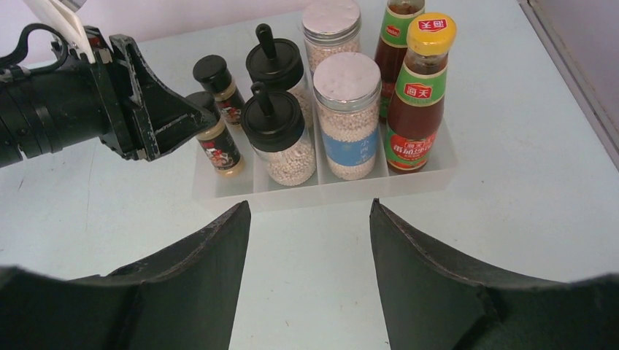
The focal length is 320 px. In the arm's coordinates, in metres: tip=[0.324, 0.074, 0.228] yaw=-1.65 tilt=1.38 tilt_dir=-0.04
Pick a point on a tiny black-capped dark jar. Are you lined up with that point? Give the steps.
Tiny black-capped dark jar: at (215, 140)
Where the gripper would land, going straight down: (345, 281)
Gap right in the image ≈ -0.129 m
Gap up in the image ≈ 0.140 m
Image right, in the arm's axes = (cos(yaw), sin(yaw)) = (cos(-1.65), sin(-1.65)) = (-0.079, -0.997)
Image up, in the arm's axes = (-sin(yaw), cos(yaw)) = (0.997, -0.079)
Move = gap right × image right + gap up × image up = -0.129 × (-0.079, -0.997) + 0.140 × (0.997, -0.079) = (0.150, 0.118) m
Goal = tip + move = (0.324, 0.074) + (0.150, 0.118) = (0.474, 0.192) m
Length of the move = √(0.150² + 0.118²) = 0.191 m
Lined up (within 0.02 m)? 0.191 ≥ 0.02, so no
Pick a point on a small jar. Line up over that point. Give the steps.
Small jar: at (347, 76)
Where the gripper would land, going straight down: (345, 281)
Gap right in the image ≈ 0.021 m
Gap up in the image ≈ 0.141 m
Image right, in the arm's axes = (cos(yaw), sin(yaw)) = (cos(-1.65), sin(-1.65)) = (-0.079, -0.997)
Image up, in the arm's axes = (-sin(yaw), cos(yaw)) = (0.997, -0.079)
Move = gap right × image right + gap up × image up = 0.021 × (-0.079, -0.997) + 0.141 × (0.997, -0.079) = (0.139, -0.032) m
Goal = tip + move = (0.324, 0.074) + (0.139, -0.032) = (0.463, 0.042) m
Length of the move = √(0.139² + (-0.032)²) = 0.143 m
Already lined up (within 0.02 m)? 0.143 ≥ 0.02, so no
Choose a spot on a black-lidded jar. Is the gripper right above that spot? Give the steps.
Black-lidded jar: at (212, 73)
Where the gripper would land, going straight down: (345, 281)
Gap right in the image ≈ -0.130 m
Gap up in the image ≈ 0.210 m
Image right, in the arm's axes = (cos(yaw), sin(yaw)) = (cos(-1.65), sin(-1.65)) = (-0.079, -0.997)
Image up, in the arm's axes = (-sin(yaw), cos(yaw)) = (0.997, -0.079)
Move = gap right × image right + gap up × image up = -0.130 × (-0.079, -0.997) + 0.210 × (0.997, -0.079) = (0.220, 0.113) m
Goal = tip + move = (0.324, 0.074) + (0.220, 0.113) = (0.544, 0.187) m
Length of the move = √(0.220² + 0.113²) = 0.247 m
Lined up (within 0.02 m)? 0.247 ≥ 0.02, so no
